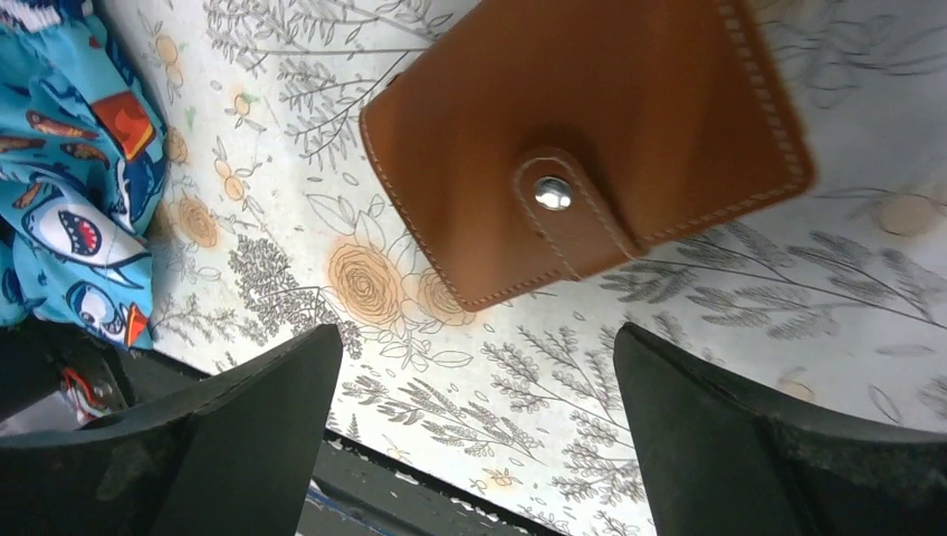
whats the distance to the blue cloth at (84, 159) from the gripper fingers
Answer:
~21.7 cm.
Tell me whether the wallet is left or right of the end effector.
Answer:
Right.
